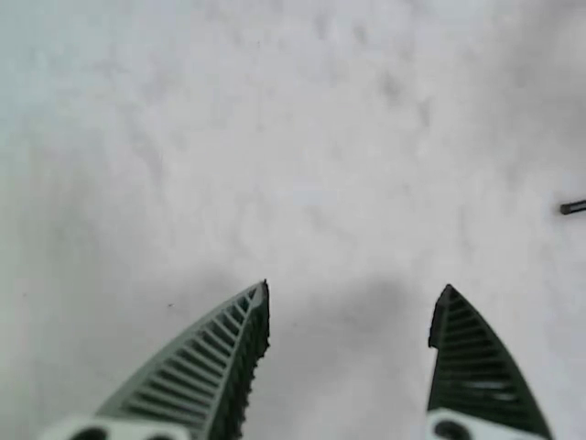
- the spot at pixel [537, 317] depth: 0.130 meters
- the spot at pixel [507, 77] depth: 0.145 meters
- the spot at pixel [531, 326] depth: 0.130 meters
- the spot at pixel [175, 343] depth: 0.097 meters
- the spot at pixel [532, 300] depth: 0.131 meters
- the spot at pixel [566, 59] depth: 0.143 meters
